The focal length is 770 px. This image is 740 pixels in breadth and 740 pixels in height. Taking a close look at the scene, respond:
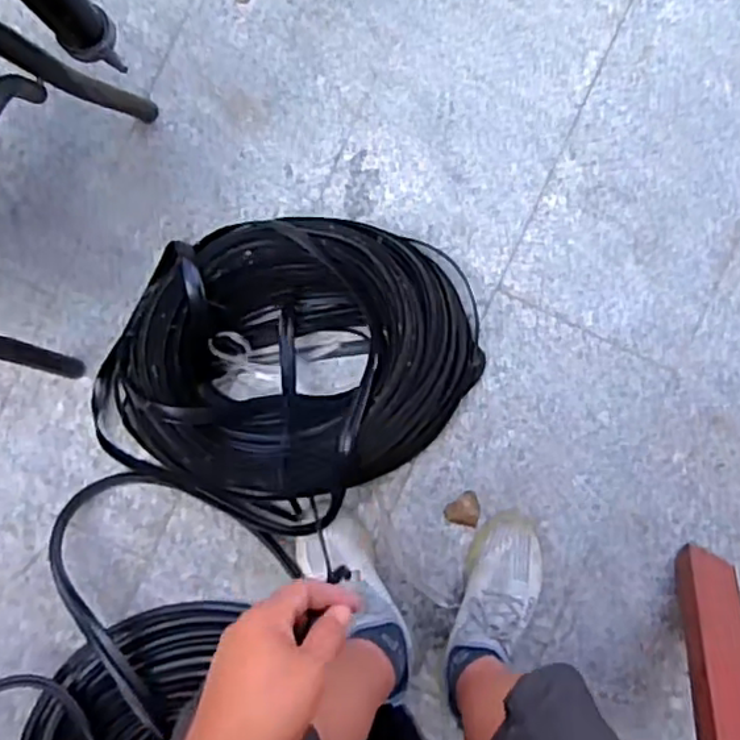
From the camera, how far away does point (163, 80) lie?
1138 millimetres

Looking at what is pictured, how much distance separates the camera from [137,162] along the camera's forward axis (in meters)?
1.145

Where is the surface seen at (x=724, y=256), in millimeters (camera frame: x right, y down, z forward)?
(522, -167, 1090)

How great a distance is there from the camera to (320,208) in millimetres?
1130

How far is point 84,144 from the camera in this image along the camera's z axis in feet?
3.771

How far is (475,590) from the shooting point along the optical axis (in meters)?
1.066

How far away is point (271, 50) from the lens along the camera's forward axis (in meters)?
1.132

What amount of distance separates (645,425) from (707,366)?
5.00 inches

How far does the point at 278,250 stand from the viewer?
1020 millimetres

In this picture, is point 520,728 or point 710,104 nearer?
point 520,728

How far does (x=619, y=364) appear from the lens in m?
1.106

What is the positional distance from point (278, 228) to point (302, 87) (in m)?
0.251

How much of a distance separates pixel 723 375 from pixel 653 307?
0.470 ft

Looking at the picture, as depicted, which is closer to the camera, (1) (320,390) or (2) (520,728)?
(2) (520,728)

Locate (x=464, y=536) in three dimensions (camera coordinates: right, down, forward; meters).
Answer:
(0.140, 0.246, 1.133)

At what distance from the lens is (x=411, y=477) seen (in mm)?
1131

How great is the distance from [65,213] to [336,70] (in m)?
0.452

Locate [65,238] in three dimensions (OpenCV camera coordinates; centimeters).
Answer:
(-44.6, -19.3, 115.5)

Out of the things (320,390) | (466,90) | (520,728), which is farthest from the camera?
(466,90)

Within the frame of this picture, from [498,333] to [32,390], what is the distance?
68.5cm

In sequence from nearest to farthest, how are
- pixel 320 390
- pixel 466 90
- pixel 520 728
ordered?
pixel 520 728
pixel 320 390
pixel 466 90

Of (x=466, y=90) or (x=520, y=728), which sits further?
(x=466, y=90)

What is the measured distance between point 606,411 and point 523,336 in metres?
0.165
